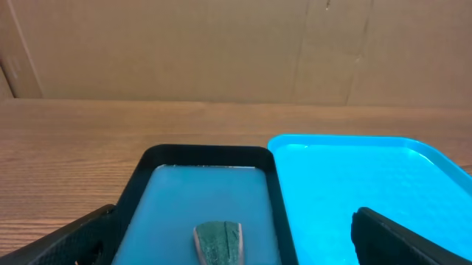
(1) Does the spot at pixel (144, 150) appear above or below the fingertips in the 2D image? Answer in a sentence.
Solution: In the 2D image, the spot at pixel (144, 150) is above the fingertips.
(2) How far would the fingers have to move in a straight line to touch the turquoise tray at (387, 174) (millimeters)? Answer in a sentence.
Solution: I estimate 377 millimetres.
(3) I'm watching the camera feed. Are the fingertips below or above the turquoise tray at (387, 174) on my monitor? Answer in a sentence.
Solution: In the image, the fingertips are below the turquoise tray at (387, 174).
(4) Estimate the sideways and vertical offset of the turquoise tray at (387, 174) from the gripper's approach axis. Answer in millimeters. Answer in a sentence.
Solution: Go 242 millimetres right and 155 millimetres down.
